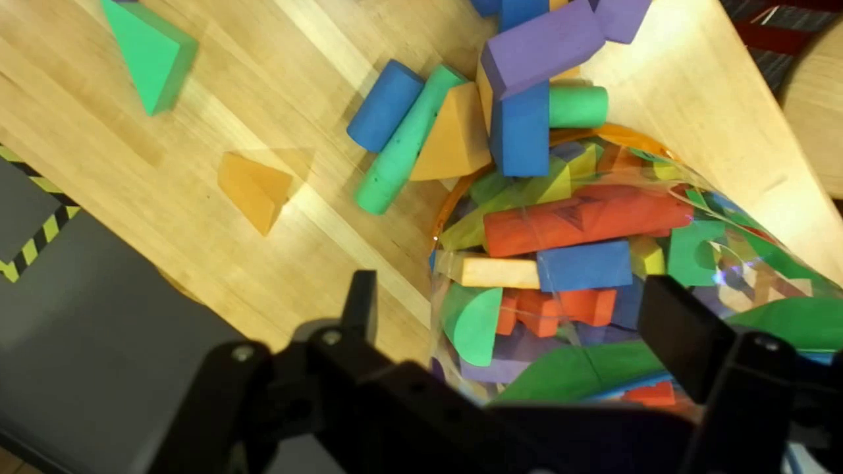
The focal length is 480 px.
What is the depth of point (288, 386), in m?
0.11
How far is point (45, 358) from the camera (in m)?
1.85
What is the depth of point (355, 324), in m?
0.12
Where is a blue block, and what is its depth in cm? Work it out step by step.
Position in the image: (399, 84)
Edge pixels: (359, 144), (409, 70)
Size in the image = √((409 - 359)² + (144 - 70)²) = 89 px
Real size ≈ 7.9 cm
Depth = focal length · real size / size in the image = 480 · 7.9 / 89 = 42.6 cm
